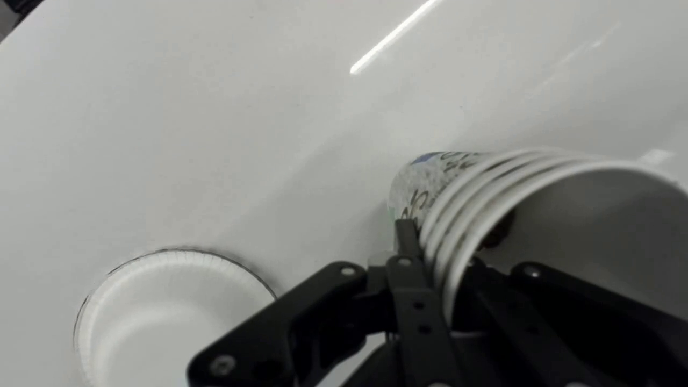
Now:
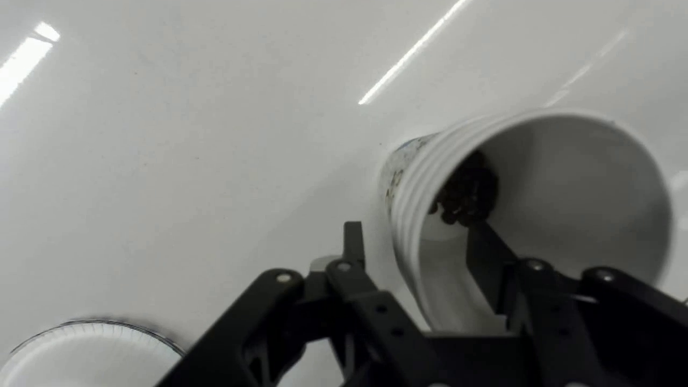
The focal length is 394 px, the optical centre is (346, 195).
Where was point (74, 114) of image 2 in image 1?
[186, 53]
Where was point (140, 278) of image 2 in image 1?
[231, 213]
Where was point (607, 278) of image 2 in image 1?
on the gripper
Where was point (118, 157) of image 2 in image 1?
[223, 98]
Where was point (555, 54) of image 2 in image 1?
[621, 37]
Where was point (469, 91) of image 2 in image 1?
[543, 64]
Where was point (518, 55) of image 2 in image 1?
[590, 35]
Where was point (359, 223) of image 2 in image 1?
moved
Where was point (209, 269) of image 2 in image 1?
[294, 210]
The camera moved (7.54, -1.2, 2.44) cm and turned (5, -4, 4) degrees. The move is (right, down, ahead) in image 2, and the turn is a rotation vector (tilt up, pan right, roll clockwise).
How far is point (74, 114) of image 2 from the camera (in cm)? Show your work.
Match in image 1: (186, 53)
Lens distortion: small
With the camera's turn undone = (186, 53) rotated by (-5, 4, -4) degrees = (213, 104)
Shift in x = 213 - 74 = 139 px
Pixels from centre = 213 - 346 = -133 px
Depth = (focal length * move right - pixels from centre * move ahead) / shift = (394 * 7.54 - (-133) * 2.44) / 139 = (2970.76 - (-324.52)) / 139 = 3295.28 / 139 = 23.7 cm
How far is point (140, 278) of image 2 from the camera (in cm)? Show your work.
Match in image 1: (231, 213)
Lens distortion: small
With the camera's turn undone = (231, 213) rotated by (-5, 4, -4) degrees = (262, 254)
Shift in x = 262 - 140 = 122 px
Pixels from centre = 262 - 346 = -84 px
Depth = (focal length * move right - pixels from centre * move ahead) / shift = (394 * 7.54 - (-84) * 2.44) / 122 = (2970.76 - (-204.96)) / 122 = 3175.72 / 122 = 26.0 cm
